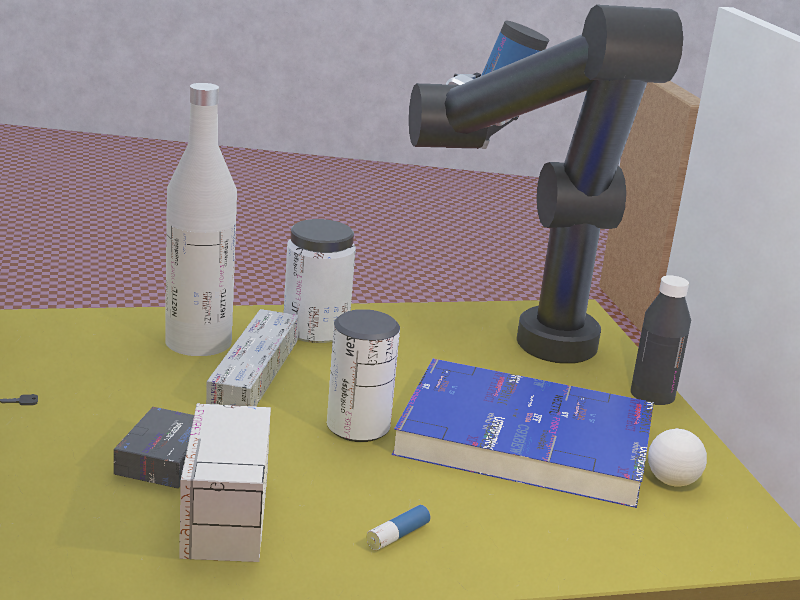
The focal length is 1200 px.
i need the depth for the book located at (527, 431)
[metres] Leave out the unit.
1.21

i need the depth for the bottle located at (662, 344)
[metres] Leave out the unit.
1.32

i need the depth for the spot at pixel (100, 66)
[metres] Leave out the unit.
4.52

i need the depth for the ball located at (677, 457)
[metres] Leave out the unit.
1.17

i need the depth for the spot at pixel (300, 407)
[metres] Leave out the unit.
1.28

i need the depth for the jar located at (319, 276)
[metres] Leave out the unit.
1.38

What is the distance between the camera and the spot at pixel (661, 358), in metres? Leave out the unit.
1.33

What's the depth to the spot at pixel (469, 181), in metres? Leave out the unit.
4.50

